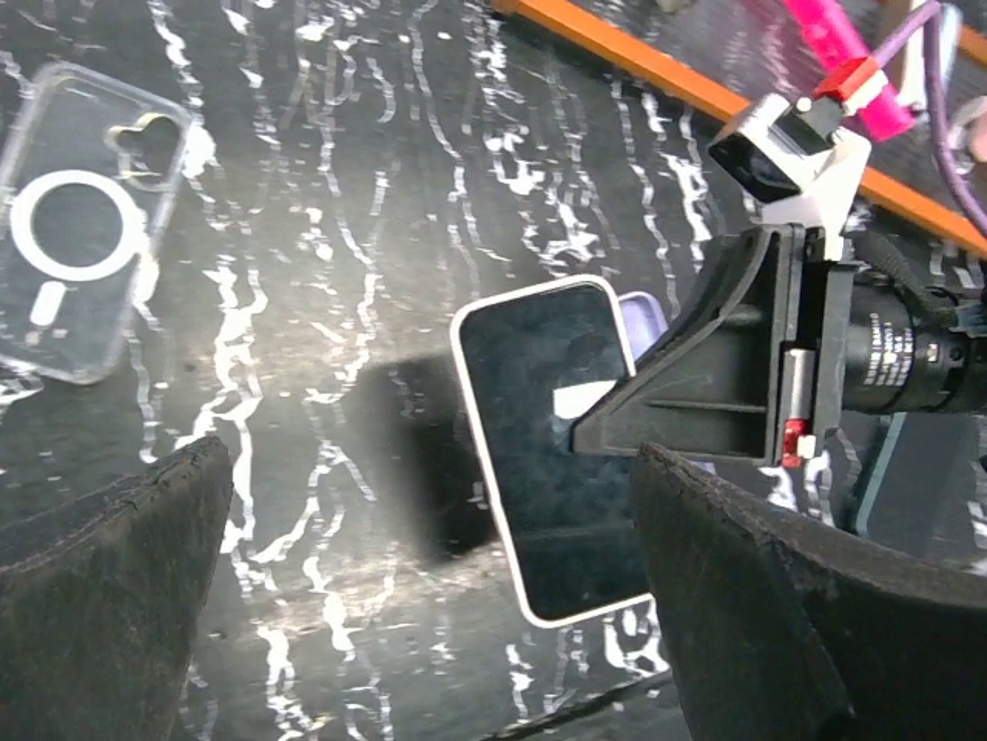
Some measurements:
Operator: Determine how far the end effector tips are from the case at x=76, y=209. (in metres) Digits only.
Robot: 0.275
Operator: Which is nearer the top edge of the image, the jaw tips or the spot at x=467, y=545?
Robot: the jaw tips
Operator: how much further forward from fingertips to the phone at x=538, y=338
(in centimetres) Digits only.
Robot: 11.8
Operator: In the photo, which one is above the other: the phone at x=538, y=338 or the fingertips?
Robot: the phone at x=538, y=338
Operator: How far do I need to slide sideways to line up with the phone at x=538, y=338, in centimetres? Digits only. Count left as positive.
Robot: -4.6
